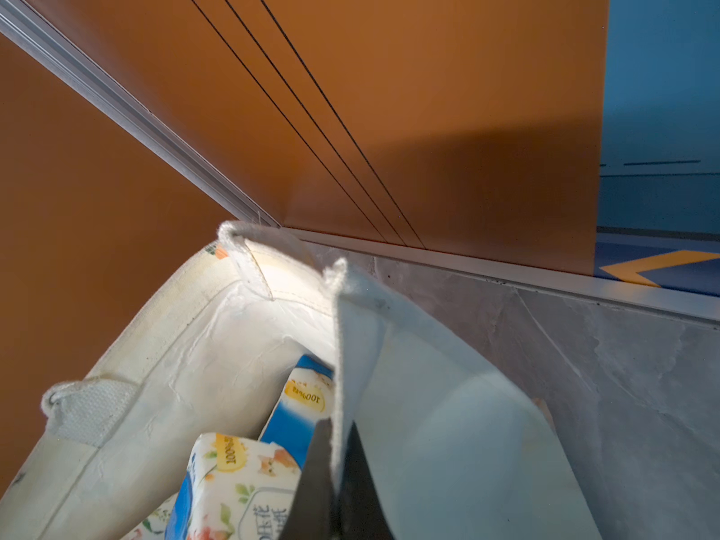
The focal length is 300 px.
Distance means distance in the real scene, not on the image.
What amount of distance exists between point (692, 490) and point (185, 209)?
757 mm

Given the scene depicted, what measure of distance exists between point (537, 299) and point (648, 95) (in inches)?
8.46

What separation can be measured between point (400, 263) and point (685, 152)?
1.023ft

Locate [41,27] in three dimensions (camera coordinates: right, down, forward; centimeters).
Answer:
(-45.1, -32.1, 38.7)

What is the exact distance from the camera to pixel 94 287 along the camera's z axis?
51.0 centimetres

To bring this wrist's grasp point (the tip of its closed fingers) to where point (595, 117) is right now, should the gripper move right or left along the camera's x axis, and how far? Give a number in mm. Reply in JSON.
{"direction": "right", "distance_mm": 159}

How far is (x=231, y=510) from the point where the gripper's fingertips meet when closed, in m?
0.107

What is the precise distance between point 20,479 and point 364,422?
251 mm

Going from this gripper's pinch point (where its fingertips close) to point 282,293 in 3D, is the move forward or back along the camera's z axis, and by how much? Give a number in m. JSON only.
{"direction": "forward", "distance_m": 0.085}

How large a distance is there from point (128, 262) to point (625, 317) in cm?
73.4

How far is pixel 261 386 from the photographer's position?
0.251 m

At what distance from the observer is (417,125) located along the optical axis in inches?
10.88

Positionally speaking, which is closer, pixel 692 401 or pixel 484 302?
pixel 692 401

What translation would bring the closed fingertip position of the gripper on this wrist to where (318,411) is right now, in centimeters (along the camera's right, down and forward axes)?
(-2.4, 4.7, 12.4)

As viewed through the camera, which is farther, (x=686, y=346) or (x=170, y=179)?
(x=170, y=179)

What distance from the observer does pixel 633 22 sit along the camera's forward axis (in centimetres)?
15.8

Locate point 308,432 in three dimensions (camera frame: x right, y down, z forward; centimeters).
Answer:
(-3.7, 10.6, 21.2)

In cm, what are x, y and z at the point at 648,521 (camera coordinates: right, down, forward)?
(21.8, 17.8, 25.2)

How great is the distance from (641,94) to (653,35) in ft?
0.109

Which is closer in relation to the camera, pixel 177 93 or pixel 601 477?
pixel 601 477

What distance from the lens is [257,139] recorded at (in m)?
0.421

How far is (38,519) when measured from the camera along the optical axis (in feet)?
0.619

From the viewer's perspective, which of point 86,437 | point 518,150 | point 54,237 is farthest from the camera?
point 54,237

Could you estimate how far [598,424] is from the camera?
0.289 meters

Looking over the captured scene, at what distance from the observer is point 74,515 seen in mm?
199

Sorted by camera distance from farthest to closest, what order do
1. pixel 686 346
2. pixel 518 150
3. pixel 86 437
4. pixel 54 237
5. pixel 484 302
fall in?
pixel 54 237
pixel 484 302
pixel 686 346
pixel 518 150
pixel 86 437

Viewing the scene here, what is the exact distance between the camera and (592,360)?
0.310 metres
